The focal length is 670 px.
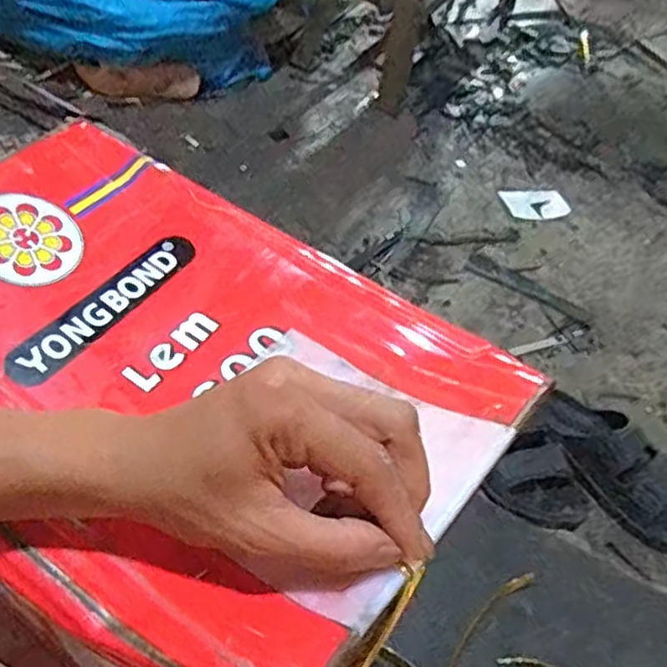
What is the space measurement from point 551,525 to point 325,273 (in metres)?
0.607

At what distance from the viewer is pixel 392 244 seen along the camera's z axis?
123.5 cm

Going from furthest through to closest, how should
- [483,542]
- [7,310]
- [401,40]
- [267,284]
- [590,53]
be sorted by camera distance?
[590,53], [401,40], [483,542], [267,284], [7,310]

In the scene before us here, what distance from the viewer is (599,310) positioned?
122.3 centimetres

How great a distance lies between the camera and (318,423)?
25.0cm

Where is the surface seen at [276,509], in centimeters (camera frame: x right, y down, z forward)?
(-2.2, 6.9, 25.4)

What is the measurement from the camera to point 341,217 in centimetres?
124.7

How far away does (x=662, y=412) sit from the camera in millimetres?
1072

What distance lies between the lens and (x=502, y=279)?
1.239 m

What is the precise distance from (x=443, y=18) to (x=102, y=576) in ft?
5.456

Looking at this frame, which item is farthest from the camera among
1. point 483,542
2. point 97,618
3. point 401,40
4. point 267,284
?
point 401,40

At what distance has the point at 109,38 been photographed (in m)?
1.228

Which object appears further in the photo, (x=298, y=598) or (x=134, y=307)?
(x=134, y=307)

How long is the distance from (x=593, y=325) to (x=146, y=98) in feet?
2.877

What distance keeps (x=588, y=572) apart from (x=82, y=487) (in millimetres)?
750

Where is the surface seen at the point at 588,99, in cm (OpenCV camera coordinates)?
(51.4, -46.9, 165.9)

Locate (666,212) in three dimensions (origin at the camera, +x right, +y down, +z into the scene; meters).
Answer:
(0.593, -0.200, 1.432)

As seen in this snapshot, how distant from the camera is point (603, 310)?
4.020 ft

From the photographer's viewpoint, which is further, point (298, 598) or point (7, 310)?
point (7, 310)

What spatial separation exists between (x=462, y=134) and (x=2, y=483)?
1.364 metres

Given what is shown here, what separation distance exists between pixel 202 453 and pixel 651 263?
4.045 ft

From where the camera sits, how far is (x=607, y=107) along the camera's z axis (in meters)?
1.651

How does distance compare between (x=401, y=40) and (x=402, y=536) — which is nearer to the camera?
(x=402, y=536)
